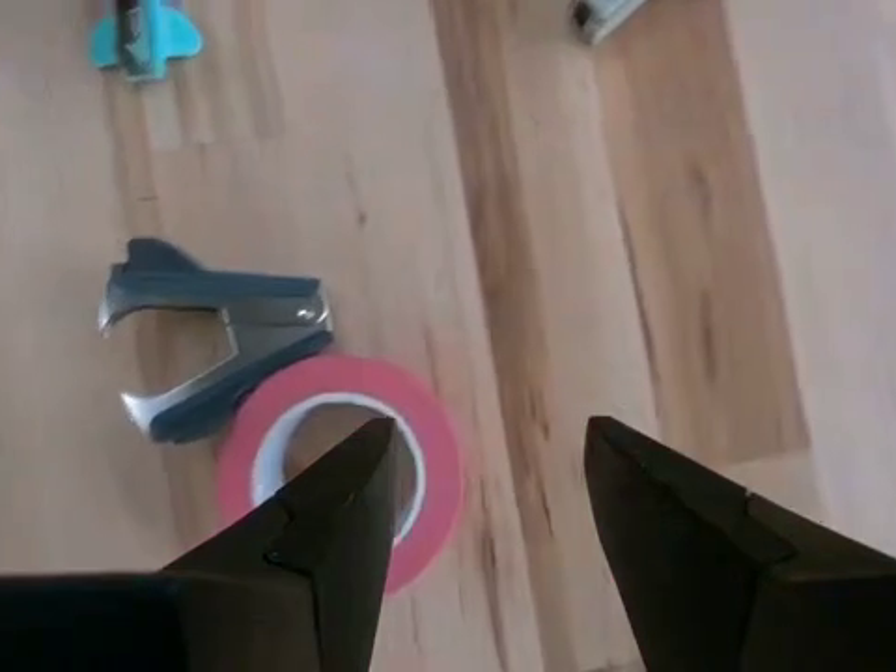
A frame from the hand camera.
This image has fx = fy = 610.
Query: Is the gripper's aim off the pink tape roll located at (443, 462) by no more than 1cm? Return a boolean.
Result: false
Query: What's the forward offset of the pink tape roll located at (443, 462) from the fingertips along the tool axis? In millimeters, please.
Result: roughly 34mm
